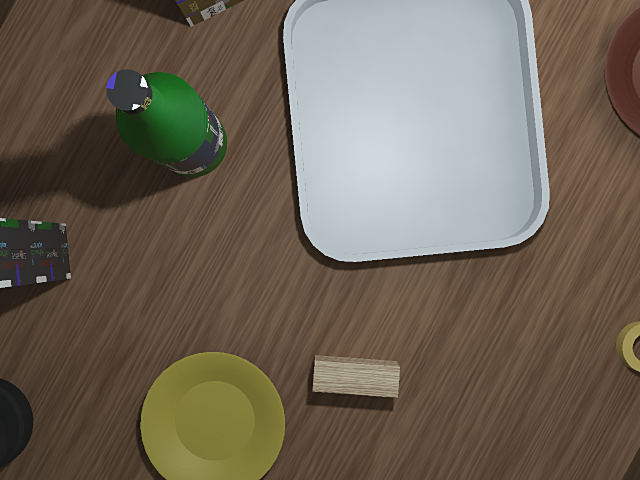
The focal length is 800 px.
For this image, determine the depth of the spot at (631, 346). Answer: 86.1 cm
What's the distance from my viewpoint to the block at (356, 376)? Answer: 83.7 cm
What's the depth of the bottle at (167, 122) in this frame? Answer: 65.3 cm
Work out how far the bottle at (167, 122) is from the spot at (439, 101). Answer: 34.6 cm
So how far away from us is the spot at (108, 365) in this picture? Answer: 88.0 cm
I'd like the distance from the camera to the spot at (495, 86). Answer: 87.9 cm
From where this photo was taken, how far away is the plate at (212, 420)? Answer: 87.5 cm
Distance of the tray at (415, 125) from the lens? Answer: 87.8 cm
